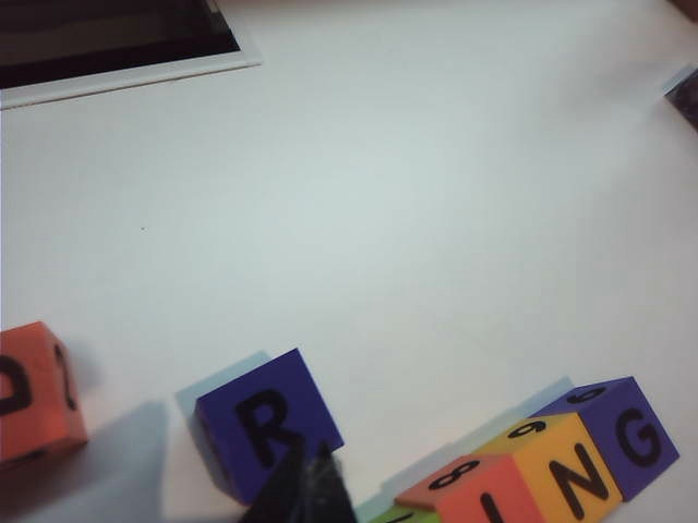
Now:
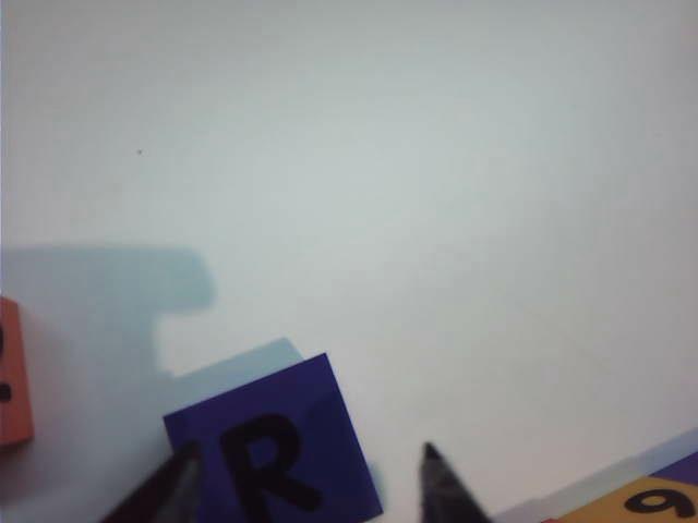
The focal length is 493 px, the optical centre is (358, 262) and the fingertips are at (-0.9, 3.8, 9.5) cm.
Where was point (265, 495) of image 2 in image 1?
[269, 441]
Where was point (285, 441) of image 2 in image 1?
[277, 406]
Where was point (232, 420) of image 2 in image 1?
[242, 395]
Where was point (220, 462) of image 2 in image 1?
[237, 423]
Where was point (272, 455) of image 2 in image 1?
[270, 415]
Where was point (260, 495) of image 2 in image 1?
[265, 441]
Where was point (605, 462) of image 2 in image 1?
[495, 412]
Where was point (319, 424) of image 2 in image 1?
[298, 392]
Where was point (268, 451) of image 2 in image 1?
[267, 413]
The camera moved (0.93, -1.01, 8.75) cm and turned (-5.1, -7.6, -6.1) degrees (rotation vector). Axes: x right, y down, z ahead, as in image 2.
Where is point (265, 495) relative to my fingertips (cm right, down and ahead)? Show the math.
Match in image 1: (269, 441)
Lens distortion: small
Corrected for the turn = (269, 441) rotated by (5.1, 7.6, 6.1) degrees = (321, 384)
Shift in y = 384 − 495 = -111 px
Pixels from centre = 384 − 262 = 122 px
Depth = (focal length × move down − pixels from centre × move ahead) / shift = (493 × (-1.01) − 122 × 8.75) / (-111) = (-497.93 − 1067.5) / (-111) = -1565.43 / (-111) = 14.1 cm
Right of the camera = (x − centre x) × depth / focal length = (265 − 358) × 14.1 / 493 = -2.7 cm
Down from the camera = (y − centre y) × depth / focal length = (495 − 262) × 14.1 / 493 = 6.7 cm
Offset = (right, down, depth) − fingertips = (-2.7, 6.7, 14.1) − (-0.9, 3.8, 9.5) = (-1.8, 2.9, 4.6) cm
Between the fingers? no
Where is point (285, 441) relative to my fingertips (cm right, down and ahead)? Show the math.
Match in image 1: (277, 406)
Lens distortion: small
Corrected for the turn = (277, 406) rotated by (5.1, 7.6, 6.1) degrees = (332, 352)
Shift in y = 352 − 441 = -89 px
Pixels from centre = 352 − 262 = 90 px
Depth = (focal length × move down − pixels from centre × move ahead) / shift = (493 × (-1.01) − 90 × 8.75) / (-89) = (-497.93 − 787.5) / (-89) = -1285.43 / (-89) = 14.4 cm
Right of the camera = (x − centre x) × depth / focal length = (285 − 358) × 14.4 / 493 = -2.1 cm
Down from the camera = (y − centre y) × depth / focal length = (441 − 262) × 14.4 / 493 = 5.2 cm
Offset = (right, down, depth) − fingertips = (-2.1, 5.2, 14.4) − (-0.9, 3.8, 9.5) = (-1.2, 1.4, 4.9) cm
Between the fingers? no
